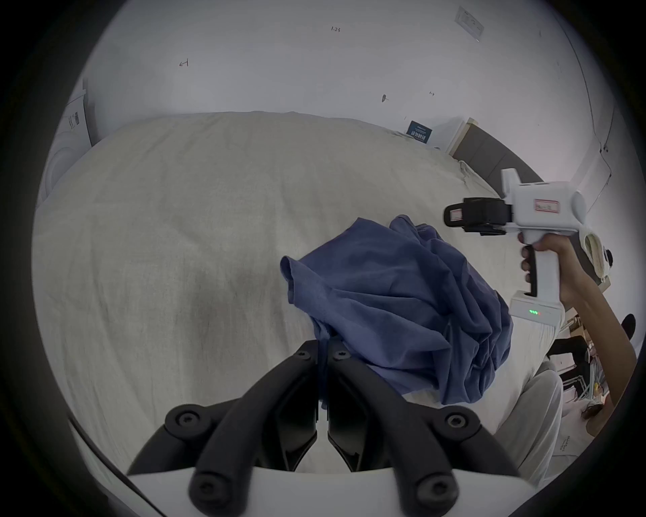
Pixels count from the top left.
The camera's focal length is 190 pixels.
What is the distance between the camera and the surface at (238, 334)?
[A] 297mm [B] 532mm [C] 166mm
C
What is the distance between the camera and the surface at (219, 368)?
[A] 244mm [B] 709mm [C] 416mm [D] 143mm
D
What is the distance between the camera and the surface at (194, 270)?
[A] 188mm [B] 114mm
A
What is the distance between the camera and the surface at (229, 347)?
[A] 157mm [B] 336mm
A
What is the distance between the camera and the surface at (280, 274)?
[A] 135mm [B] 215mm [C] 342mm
B
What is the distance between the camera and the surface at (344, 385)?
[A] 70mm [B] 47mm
A
